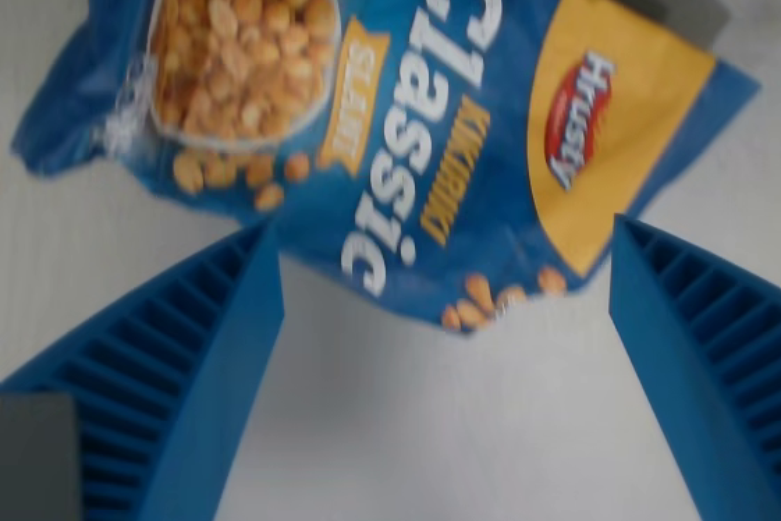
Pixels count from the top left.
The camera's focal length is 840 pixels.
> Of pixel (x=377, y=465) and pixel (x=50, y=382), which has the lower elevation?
Pixel (x=377, y=465)
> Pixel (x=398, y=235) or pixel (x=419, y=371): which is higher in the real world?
Pixel (x=398, y=235)
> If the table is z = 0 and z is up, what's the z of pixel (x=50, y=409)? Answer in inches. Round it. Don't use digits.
Nine inches
